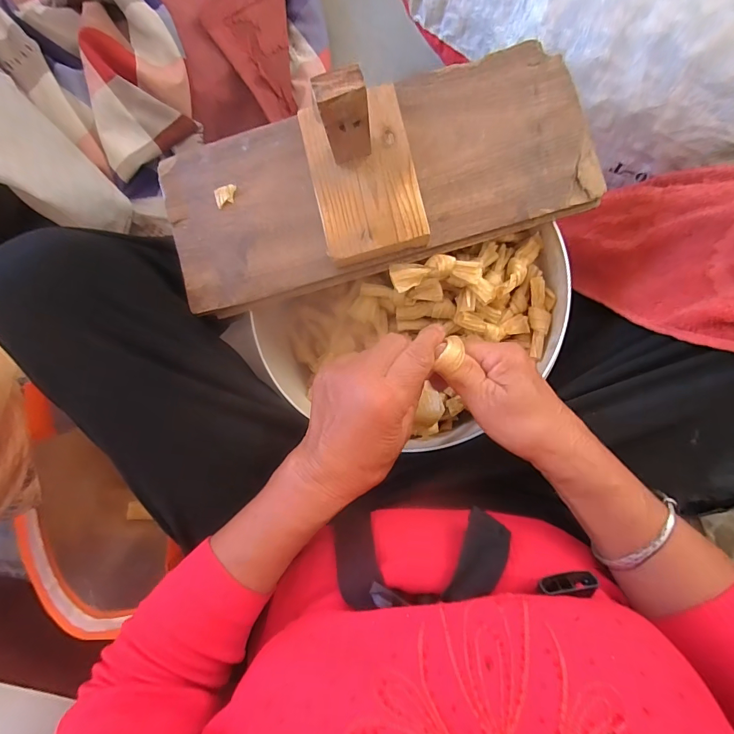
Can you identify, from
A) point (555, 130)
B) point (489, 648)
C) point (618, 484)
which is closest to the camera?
point (489, 648)

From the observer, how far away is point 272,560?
0.891ft

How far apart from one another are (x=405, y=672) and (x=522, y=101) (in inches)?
17.34

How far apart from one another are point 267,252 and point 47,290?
0.171 meters

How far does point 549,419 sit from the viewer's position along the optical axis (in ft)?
0.895

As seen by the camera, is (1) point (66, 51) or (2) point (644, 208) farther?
(1) point (66, 51)

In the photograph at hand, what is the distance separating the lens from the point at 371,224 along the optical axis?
1.165 feet

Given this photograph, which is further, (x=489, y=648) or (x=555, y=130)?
(x=555, y=130)

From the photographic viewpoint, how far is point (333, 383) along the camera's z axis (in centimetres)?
28.2

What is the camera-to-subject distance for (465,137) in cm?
37.2

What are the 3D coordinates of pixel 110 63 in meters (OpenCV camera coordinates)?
(-0.341, -0.403, 0.544)

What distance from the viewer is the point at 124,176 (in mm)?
579

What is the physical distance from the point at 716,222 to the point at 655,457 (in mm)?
206

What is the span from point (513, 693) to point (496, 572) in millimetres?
77

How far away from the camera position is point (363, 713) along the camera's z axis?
19.6 centimetres

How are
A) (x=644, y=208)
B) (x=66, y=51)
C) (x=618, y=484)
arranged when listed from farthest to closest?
(x=66, y=51)
(x=644, y=208)
(x=618, y=484)

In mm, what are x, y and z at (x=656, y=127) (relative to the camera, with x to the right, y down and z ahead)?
(324, -269, 459)

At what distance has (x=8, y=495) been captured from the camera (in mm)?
481

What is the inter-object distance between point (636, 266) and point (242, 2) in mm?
691

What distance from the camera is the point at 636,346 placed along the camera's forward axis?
350 mm

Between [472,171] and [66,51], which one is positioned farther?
[66,51]

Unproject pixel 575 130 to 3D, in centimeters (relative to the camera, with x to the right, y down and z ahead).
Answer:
(18.3, -20.8, 36.0)

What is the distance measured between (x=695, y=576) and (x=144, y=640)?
1.163 ft
